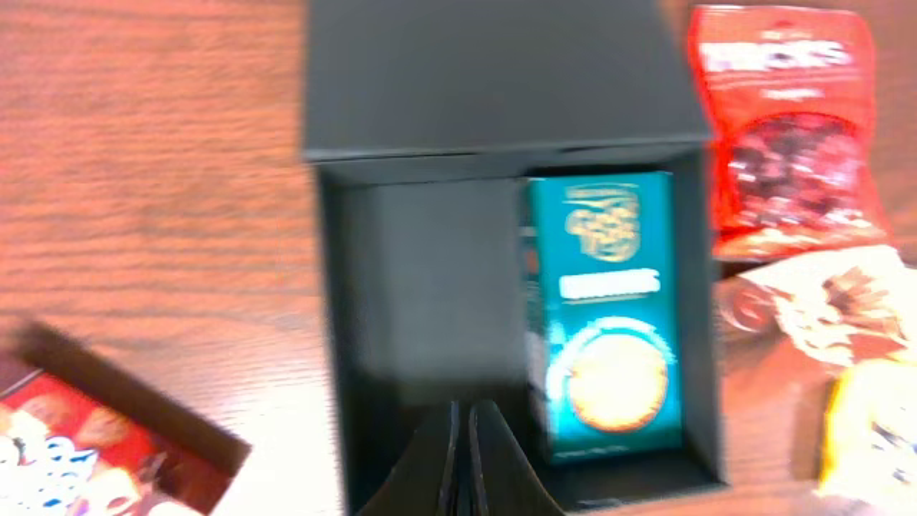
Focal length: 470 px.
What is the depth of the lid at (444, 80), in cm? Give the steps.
True span ≈ 19.6 cm
Edge pixels: (307, 80), (692, 80)
Span in the image = 692 − 307 = 385 px
Depth = focal length × true span ÷ span in the image = 470 × 19.6 ÷ 385 = 23.9 cm
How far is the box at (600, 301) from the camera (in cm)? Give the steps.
True span ≈ 16.0 cm
Edge pixels: (594, 176), (609, 455)
Span in the image = √((609 − 594)² + (455 − 176)²) = 279 px
Depth = focal length × true span ÷ span in the image = 470 × 16.0 ÷ 279 = 27.0 cm
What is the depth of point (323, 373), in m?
0.289
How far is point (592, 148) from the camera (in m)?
0.223
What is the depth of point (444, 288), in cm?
29.4
